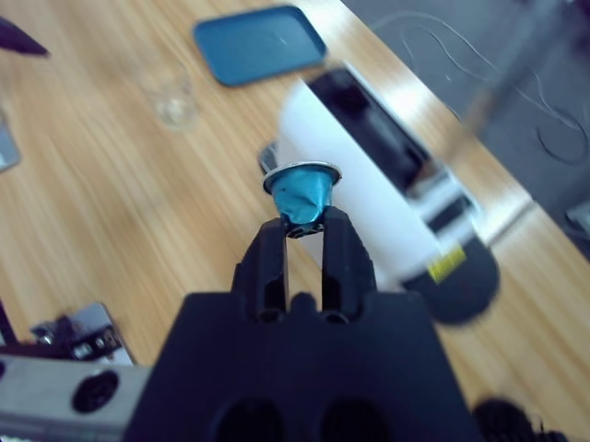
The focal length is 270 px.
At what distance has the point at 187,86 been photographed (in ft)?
1.601

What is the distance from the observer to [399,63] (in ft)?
1.894

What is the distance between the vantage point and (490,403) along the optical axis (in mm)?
380

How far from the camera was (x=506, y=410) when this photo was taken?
1.241ft

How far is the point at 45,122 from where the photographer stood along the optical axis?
429mm

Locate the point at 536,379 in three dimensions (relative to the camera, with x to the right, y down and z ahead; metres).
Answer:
(0.358, 0.225, 0.407)

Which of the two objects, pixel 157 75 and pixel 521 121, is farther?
pixel 521 121

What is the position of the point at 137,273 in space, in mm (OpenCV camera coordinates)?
(-228, 56, 378)

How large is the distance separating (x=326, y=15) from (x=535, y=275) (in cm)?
66.3

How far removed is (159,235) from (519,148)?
192.8 centimetres

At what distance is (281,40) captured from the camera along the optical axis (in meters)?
0.553

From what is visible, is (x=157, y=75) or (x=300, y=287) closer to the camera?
(x=300, y=287)

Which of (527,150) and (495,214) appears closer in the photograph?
(495,214)

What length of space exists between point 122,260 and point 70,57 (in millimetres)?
400

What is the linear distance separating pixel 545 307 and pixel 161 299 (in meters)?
0.599

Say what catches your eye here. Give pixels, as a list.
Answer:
- blue coffee capsule (303, 191)

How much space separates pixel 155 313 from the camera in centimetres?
36.5

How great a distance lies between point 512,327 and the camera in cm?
42.8
